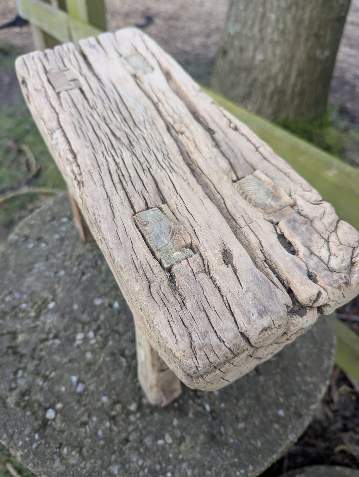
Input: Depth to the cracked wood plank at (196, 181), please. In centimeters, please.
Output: 51.2 centimeters
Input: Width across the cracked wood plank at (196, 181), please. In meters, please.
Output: 0.217 meters
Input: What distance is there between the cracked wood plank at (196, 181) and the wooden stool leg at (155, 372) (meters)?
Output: 0.259 meters
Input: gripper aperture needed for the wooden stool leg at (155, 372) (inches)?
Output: 1.7 inches
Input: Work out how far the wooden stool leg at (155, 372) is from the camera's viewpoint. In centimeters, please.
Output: 58.3 centimeters
